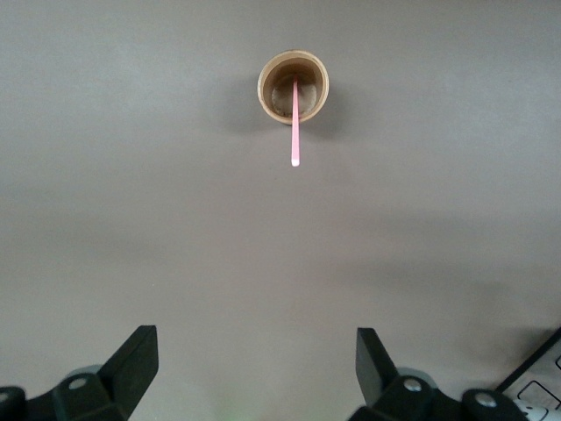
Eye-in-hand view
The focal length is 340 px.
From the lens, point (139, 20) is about 494 mm away.
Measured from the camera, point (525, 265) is 559 mm away.
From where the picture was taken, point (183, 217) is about 561 mm away.
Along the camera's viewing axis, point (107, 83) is 516 mm out.
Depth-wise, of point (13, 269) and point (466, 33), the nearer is point (466, 33).
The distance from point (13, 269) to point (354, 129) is 632 mm.
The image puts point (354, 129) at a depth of 519 mm.
